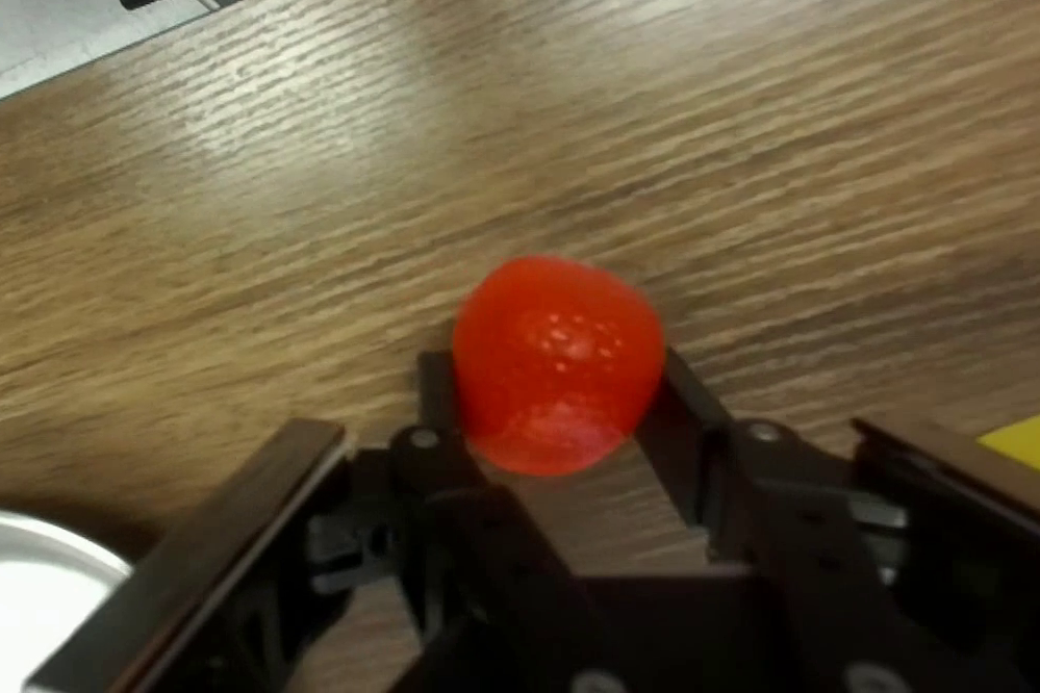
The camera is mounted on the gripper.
The estimated depth of the small red ball from the camera is 6 inches.
